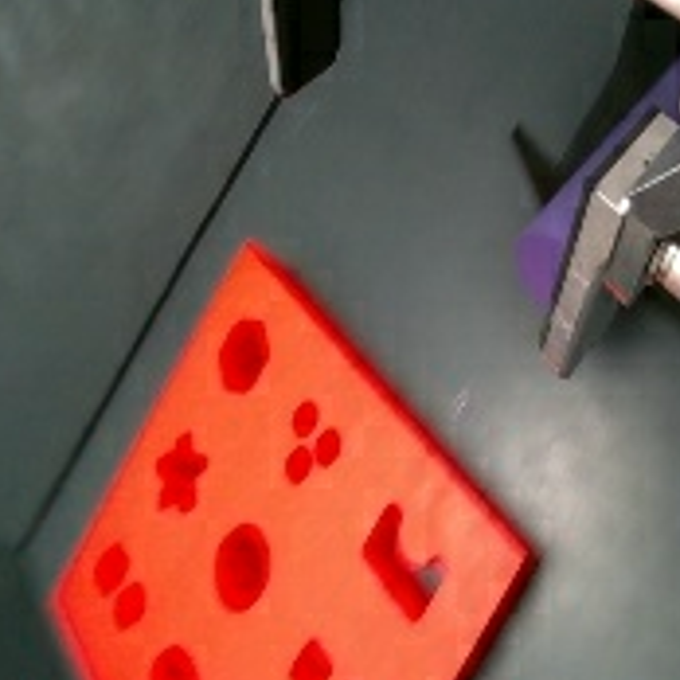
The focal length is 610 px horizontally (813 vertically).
Who's closer to the camera, the point at (x=568, y=338) or the point at (x=443, y=127)?
The point at (x=568, y=338)
What's the camera depth reading for the point at (x=420, y=314)? Round it.
39 cm
As seen in the photo, which lies farther from the camera: the point at (x=623, y=381) or the point at (x=150, y=646)?
The point at (x=150, y=646)
the depth at the point at (x=25, y=306)? Round it.
48 cm
If you measured straight from the point at (x=623, y=381) to the point at (x=599, y=123) with a ruler, what would you get? Round it.
12 cm
depth of the point at (x=599, y=123)
Round it.
35 cm
Could you work out the distance between the point at (x=150, y=646) and the point at (x=420, y=314)? Round it.
23 cm
